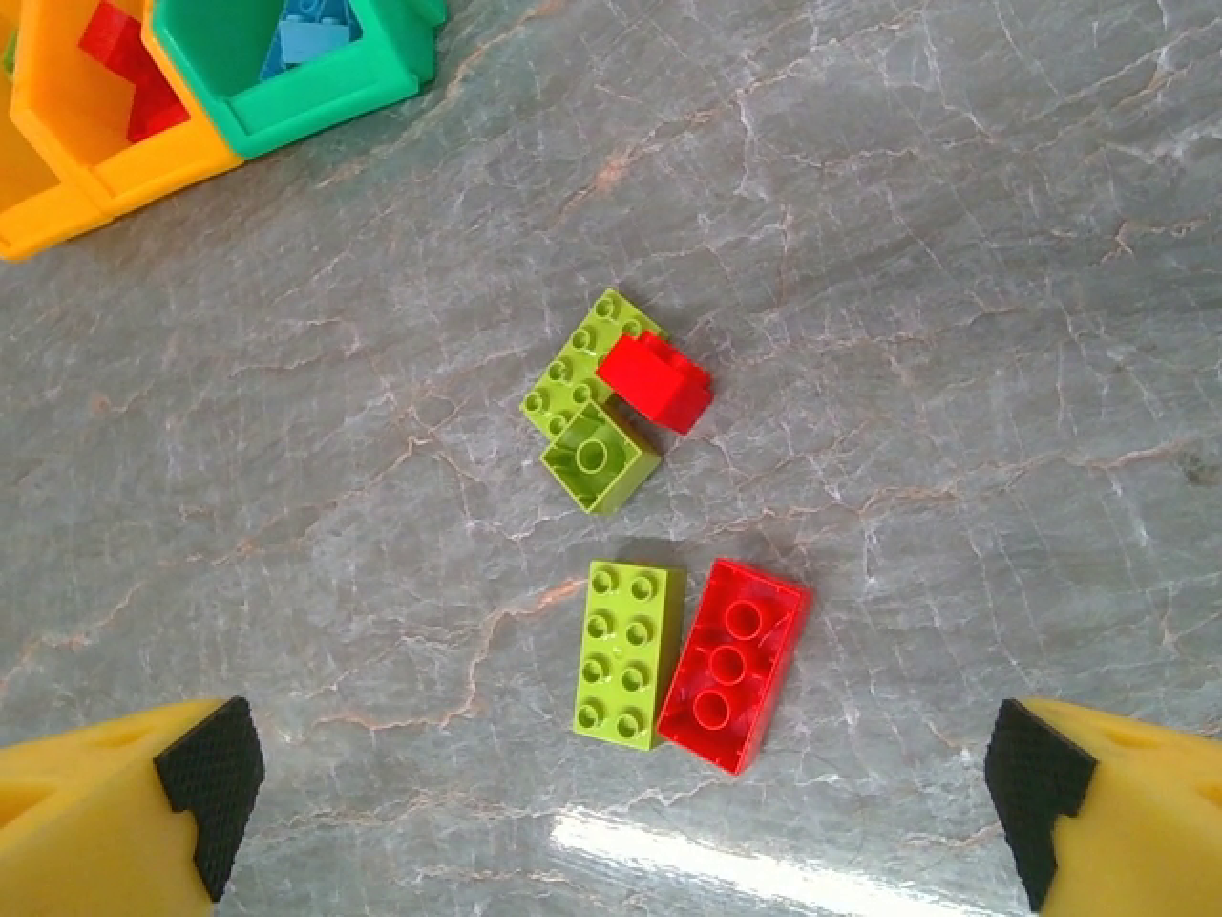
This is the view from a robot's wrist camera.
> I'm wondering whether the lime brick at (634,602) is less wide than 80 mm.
Yes.
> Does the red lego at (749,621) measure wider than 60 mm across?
No.
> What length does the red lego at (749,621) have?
About 64 mm, I think.
